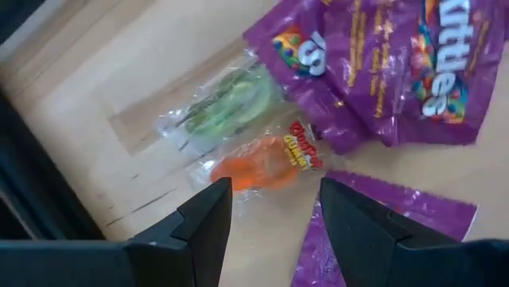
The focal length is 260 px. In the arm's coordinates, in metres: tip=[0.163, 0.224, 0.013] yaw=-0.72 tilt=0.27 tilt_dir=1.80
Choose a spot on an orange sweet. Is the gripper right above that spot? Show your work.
Orange sweet: pixel (262, 163)
Spot straight below the gripper: (284, 179)
Error right in the picture: about -0.011 m
Error up in the picture: about 0.008 m
Picture right, in the arm's axes = (cos(yaw), sin(yaw)) = (cos(-0.72), sin(-0.72)) = (0.752, -0.659)
Picture up, in the arm's axes = (-sin(yaw), cos(yaw)) = (0.659, 0.752)
Move = error right * picture right + error up * picture up = -0.011 * (0.752, -0.659) + 0.008 * (0.659, 0.752) = (-0.003, 0.013) m
New position = tip + move = (0.163, 0.224) + (-0.003, 0.013) = (0.160, 0.237) m
Length of the move = sqrt((-0.003)^2 + 0.013^2) = 0.013 m
Lined up (within 0.02 m)? 0.013 < 0.02, so yes
